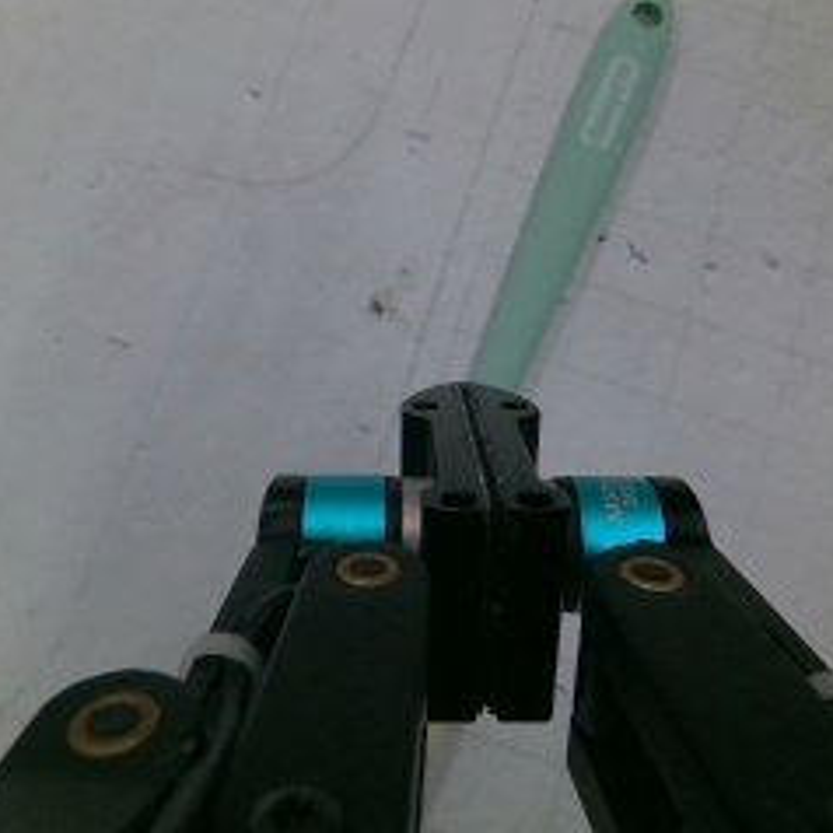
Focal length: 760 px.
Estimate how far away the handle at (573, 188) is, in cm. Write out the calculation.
Actual size ≈ 1.6 cm
Edges: (540, 174), (608, 203)
Size in the image = sqrt((608 - 540)^2 + (203 - 174)^2) = 74 px
Depth = focal length * actual size / size in the image = 760 * 1.6 / 74 = 16.4 cm
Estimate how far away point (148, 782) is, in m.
0.049
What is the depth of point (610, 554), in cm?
7.0
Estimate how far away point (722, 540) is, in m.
0.160
